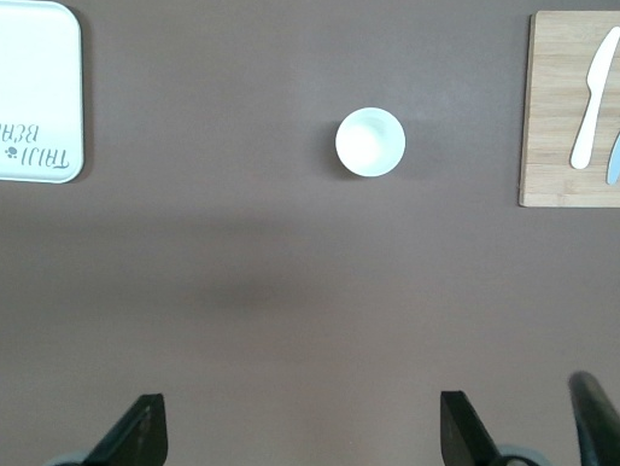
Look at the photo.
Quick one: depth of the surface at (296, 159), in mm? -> About 603 millimeters from the camera.
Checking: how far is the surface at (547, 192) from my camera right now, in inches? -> Approximately 22.8 inches.
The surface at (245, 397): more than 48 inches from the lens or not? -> No.
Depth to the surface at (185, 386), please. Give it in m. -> 0.664 meters, roughly.
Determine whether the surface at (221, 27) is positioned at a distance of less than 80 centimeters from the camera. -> Yes.
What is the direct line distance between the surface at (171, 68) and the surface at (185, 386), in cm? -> 42.9 centimeters or so.
